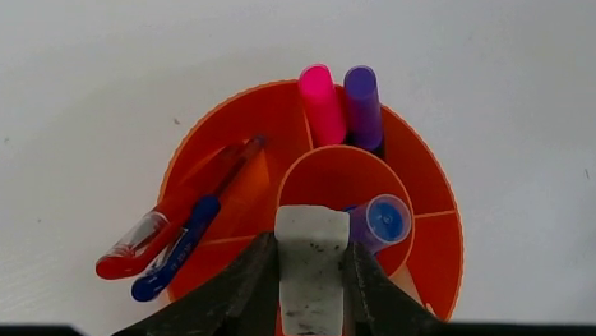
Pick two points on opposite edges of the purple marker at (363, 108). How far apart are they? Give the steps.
True span: about 1.6 cm
Edges: (347, 110), (379, 107)
Span in pixels = sqrt((379 - 347)^2 + (110 - 107)^2) = 32 px
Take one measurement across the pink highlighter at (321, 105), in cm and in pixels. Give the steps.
True span: about 1.7 cm
Edges: (304, 111), (339, 100)
Span in pixels = sqrt((339 - 304)^2 + (111 - 100)^2) = 37 px
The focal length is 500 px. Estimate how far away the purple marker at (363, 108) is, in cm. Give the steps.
Depth = focal length * true span / span in pixels = 500 * 1.6 / 32 = 25.0 cm
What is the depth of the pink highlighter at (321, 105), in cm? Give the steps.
Depth = focal length * true span / span in pixels = 500 * 1.7 / 37 = 23.0 cm
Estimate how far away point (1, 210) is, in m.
0.263
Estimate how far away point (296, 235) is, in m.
0.144
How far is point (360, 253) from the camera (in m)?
0.129
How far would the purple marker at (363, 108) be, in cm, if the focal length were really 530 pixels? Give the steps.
Depth = focal length * true span / span in pixels = 530 * 1.6 / 32 = 26.5 cm
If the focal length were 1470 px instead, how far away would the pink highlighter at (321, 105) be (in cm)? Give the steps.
Depth = focal length * true span / span in pixels = 1470 * 1.7 / 37 = 67.5 cm
